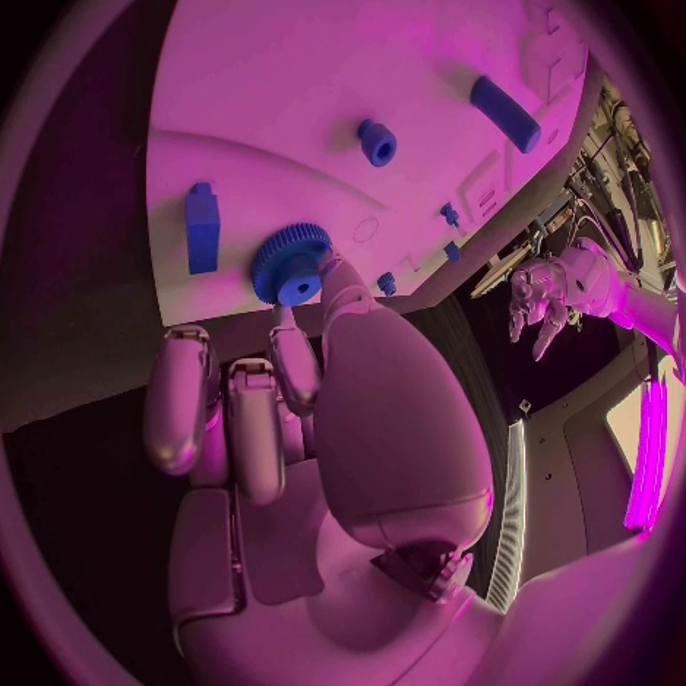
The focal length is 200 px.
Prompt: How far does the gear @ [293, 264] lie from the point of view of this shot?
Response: 4.6 inches

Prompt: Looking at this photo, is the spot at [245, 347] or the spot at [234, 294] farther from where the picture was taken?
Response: the spot at [245, 347]

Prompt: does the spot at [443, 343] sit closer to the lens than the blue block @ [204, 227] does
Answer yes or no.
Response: no

